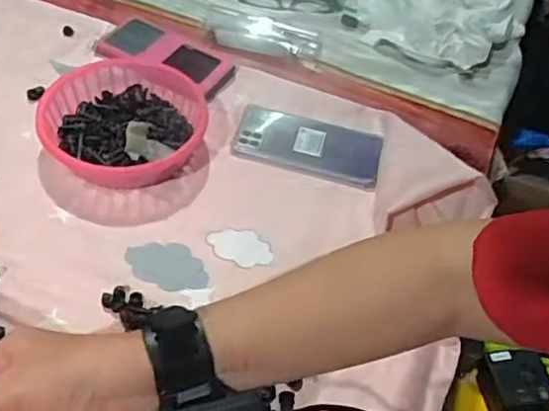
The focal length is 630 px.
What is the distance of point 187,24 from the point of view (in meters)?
0.83

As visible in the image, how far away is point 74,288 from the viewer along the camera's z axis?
0.56 meters

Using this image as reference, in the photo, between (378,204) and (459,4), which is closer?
(378,204)

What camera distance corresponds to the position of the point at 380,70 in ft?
2.71

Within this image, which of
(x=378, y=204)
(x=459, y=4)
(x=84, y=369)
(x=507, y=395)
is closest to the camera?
(x=84, y=369)

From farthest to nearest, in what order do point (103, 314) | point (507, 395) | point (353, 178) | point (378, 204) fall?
point (507, 395), point (353, 178), point (378, 204), point (103, 314)

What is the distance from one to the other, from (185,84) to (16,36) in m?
0.25

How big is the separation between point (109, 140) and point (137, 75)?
0.11m

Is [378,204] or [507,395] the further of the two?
[507,395]

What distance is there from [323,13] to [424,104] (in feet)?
0.66

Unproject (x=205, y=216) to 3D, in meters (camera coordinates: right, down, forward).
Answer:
(-0.068, 0.011, 0.619)

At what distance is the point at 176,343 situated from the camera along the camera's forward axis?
368 mm

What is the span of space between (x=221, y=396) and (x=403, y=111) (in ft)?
1.69

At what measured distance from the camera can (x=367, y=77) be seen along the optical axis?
2.691ft

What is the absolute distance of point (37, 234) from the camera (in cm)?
58.5

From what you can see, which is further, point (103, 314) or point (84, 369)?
point (103, 314)

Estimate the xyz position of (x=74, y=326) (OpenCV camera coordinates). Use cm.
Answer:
(-17.2, 10.4, 53.8)

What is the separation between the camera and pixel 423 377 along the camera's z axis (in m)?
0.54

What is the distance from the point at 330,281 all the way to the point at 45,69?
49.4 centimetres

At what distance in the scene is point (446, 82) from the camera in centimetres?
82.5

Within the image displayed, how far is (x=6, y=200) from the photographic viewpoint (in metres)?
0.60

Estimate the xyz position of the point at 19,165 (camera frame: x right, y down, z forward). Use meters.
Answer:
(-0.264, -0.041, 0.646)

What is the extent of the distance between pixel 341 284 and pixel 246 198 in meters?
0.27
